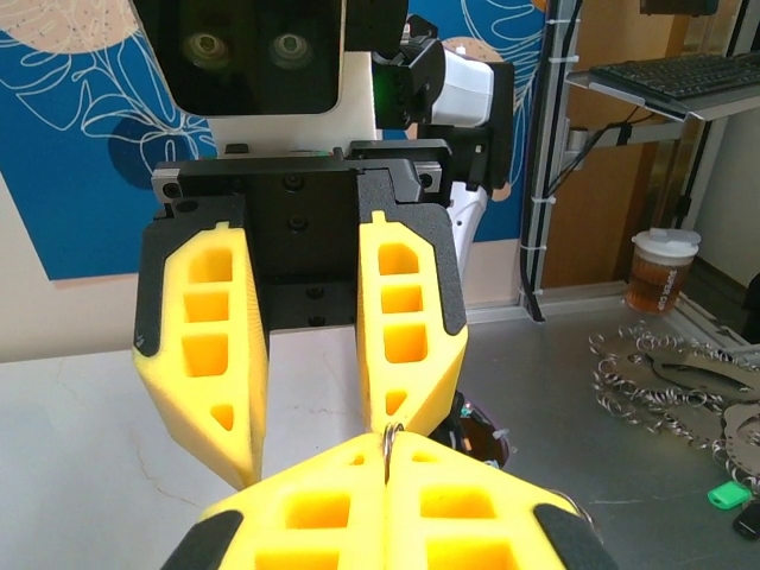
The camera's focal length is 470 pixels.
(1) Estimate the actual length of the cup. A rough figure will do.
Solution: 14 cm
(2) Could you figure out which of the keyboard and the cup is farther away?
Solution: the cup
